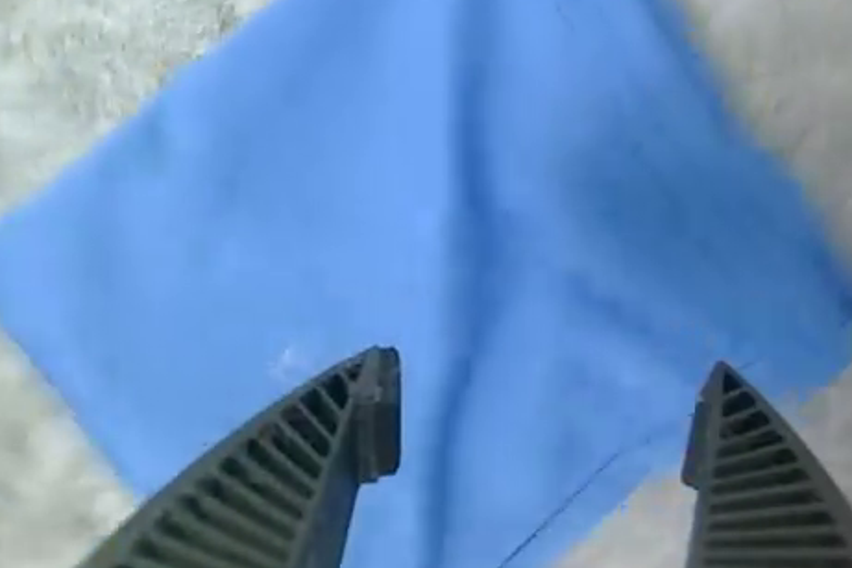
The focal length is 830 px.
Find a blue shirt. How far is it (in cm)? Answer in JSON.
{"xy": [444, 202], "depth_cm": 21.2}
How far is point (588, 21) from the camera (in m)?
0.210
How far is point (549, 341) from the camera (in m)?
0.211
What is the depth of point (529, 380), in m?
0.211
